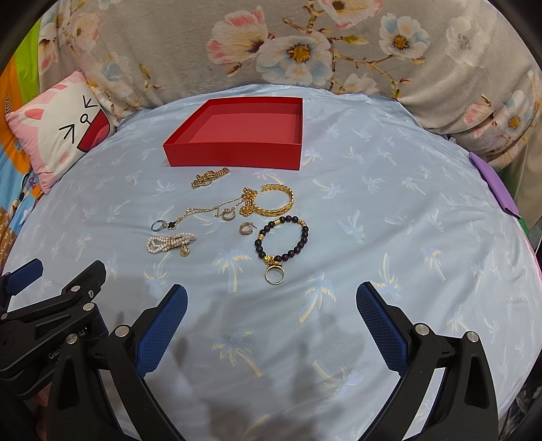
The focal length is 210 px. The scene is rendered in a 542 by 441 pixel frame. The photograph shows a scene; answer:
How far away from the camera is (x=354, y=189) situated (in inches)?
12.07

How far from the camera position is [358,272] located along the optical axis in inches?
8.57

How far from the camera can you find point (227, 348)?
0.17 metres

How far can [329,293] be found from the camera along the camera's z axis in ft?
0.67

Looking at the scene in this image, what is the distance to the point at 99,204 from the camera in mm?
296

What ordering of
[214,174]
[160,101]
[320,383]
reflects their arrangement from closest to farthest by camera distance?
[320,383] → [214,174] → [160,101]

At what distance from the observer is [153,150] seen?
0.40 m

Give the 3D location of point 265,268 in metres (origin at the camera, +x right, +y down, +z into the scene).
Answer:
(-0.008, 0.044, 0.224)

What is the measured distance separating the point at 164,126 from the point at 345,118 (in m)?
0.47

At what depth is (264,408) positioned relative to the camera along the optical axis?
0.13m

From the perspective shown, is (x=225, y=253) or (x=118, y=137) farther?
(x=118, y=137)

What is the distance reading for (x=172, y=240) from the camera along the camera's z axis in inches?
9.35

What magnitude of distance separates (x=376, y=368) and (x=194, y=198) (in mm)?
317

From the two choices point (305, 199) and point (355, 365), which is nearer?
point (355, 365)

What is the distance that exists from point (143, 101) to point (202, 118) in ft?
1.14

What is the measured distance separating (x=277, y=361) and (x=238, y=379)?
0.131 ft

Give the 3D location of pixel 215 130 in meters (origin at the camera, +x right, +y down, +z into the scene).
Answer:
(-0.131, -0.226, 0.435)
